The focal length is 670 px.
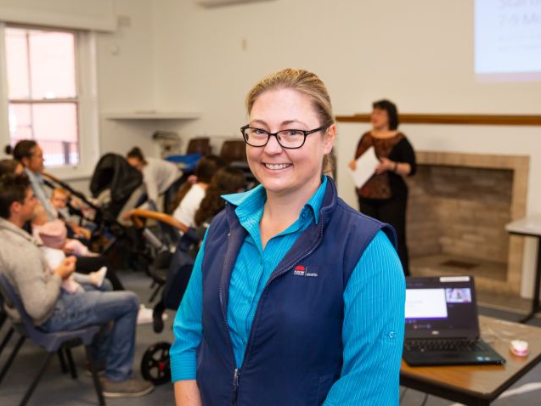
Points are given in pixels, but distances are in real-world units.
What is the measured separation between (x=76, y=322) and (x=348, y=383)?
2.20 metres

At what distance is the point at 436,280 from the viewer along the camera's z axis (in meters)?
2.43

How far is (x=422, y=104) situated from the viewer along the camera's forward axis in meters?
5.66

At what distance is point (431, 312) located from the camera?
7.96 feet

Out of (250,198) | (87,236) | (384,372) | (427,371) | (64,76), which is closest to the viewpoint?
(384,372)

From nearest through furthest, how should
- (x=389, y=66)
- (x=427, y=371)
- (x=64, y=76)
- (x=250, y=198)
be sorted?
(x=250, y=198) < (x=427, y=371) < (x=389, y=66) < (x=64, y=76)

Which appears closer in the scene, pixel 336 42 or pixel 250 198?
pixel 250 198

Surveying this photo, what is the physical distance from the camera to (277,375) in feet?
4.23

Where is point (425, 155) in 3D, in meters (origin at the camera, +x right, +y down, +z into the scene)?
(1.27, -0.39, 5.56)

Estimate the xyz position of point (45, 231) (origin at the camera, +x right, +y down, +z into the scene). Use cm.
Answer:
(-113, 14, 334)

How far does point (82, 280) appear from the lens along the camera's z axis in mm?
3493

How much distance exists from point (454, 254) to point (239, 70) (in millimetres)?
2977

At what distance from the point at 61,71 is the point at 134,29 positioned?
1012 mm

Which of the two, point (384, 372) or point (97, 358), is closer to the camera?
point (384, 372)

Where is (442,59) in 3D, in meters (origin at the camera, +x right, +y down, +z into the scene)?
(1.40, -1.16, 5.50)

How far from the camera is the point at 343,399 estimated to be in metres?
1.26

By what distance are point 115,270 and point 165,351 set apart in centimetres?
243

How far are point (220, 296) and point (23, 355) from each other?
9.65 feet

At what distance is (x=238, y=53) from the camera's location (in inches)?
282

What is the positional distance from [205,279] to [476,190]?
467 cm

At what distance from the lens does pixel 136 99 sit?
26.0ft

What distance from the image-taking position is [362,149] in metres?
5.18

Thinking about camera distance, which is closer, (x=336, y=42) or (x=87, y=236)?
(x=87, y=236)
